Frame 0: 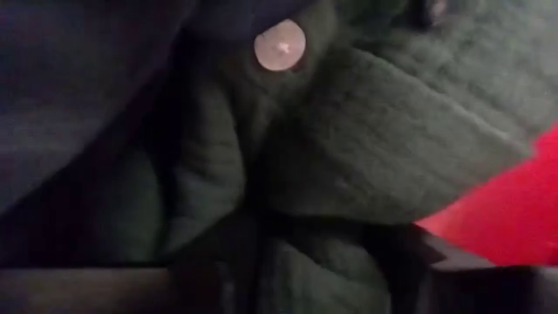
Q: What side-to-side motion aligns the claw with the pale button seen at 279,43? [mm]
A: Left: 10 mm.
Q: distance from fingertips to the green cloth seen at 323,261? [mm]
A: 35 mm.
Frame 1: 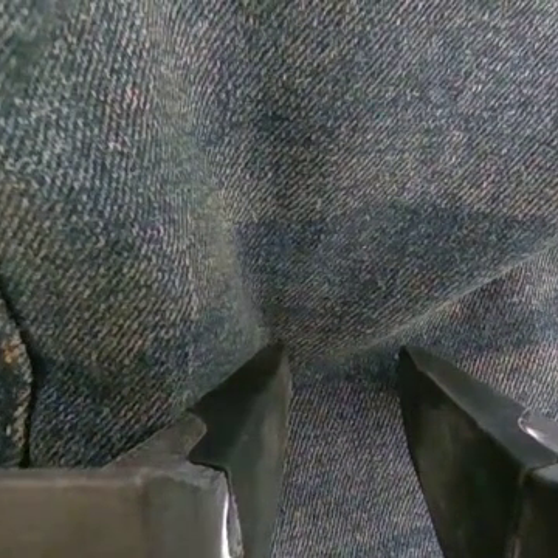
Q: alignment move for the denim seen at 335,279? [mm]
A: Left: 1 mm; up: 21 mm.
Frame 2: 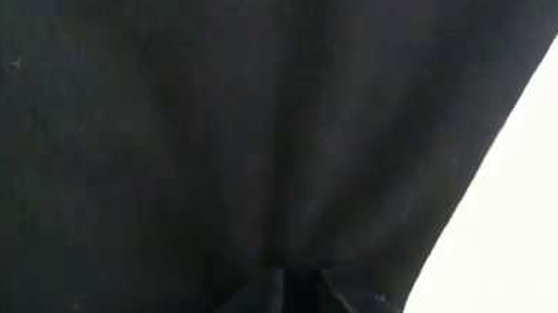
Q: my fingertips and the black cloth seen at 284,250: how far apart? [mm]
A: 10 mm.
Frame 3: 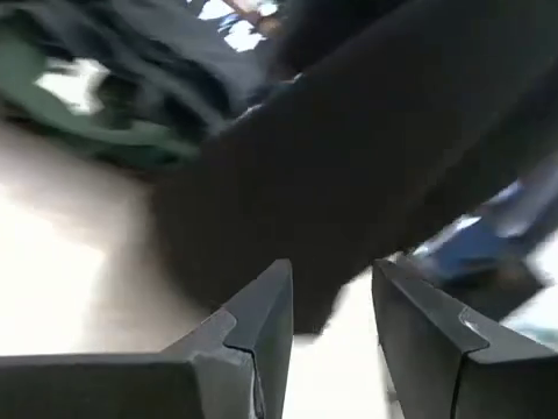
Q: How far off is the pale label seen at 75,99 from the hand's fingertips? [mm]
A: 347 mm.
